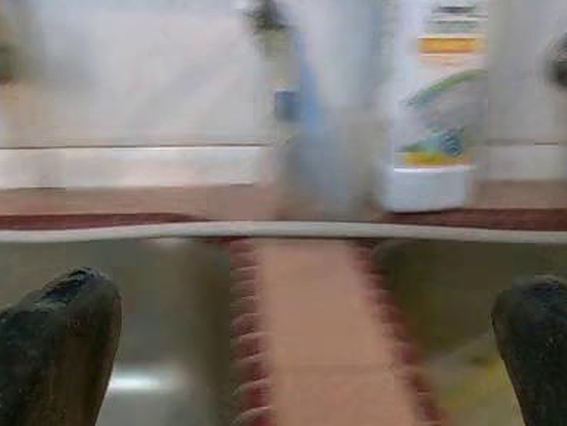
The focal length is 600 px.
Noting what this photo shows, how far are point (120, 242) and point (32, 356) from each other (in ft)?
1.259

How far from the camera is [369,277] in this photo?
371mm

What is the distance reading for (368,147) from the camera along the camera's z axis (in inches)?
17.31

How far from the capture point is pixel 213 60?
48.7cm

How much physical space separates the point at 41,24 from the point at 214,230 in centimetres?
21.9

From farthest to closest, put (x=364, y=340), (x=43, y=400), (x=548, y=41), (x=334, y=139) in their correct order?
(x=548, y=41)
(x=334, y=139)
(x=364, y=340)
(x=43, y=400)

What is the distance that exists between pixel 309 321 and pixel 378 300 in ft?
0.156

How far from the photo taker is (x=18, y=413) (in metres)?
0.060

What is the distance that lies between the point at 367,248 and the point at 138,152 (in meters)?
0.220

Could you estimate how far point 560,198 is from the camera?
50.0cm

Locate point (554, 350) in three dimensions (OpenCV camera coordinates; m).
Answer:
(0.038, 0.020, 0.083)

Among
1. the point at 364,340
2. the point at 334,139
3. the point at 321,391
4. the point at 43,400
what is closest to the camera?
the point at 43,400

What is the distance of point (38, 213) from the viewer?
46.3 centimetres

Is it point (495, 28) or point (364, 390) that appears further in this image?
point (495, 28)

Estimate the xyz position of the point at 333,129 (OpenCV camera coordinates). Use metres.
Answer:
(0.034, -0.057, 0.411)

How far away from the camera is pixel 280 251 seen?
0.402 m

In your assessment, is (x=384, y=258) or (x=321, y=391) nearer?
(x=321, y=391)

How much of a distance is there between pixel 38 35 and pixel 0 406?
1.539 feet

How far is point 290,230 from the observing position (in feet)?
1.366

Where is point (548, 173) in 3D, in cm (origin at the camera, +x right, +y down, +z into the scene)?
(23.4, -3.4, 53.5)

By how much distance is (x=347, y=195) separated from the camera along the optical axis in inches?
16.76

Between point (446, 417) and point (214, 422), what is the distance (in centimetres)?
21.3

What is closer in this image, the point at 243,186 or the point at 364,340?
the point at 364,340
